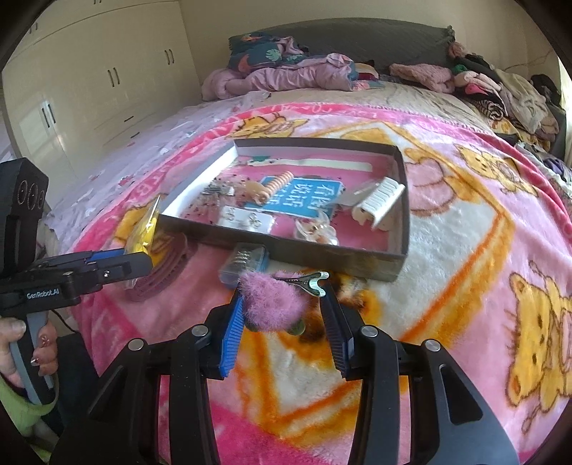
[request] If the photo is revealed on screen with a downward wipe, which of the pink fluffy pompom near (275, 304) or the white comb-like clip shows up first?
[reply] the white comb-like clip
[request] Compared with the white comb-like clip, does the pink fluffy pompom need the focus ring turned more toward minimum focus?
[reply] yes
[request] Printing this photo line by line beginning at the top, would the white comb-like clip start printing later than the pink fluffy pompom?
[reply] no
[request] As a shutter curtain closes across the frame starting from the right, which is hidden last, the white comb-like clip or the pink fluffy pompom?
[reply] the pink fluffy pompom
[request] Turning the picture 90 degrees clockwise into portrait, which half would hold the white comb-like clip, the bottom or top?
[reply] bottom
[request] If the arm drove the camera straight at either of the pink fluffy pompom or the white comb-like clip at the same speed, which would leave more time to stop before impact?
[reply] the white comb-like clip
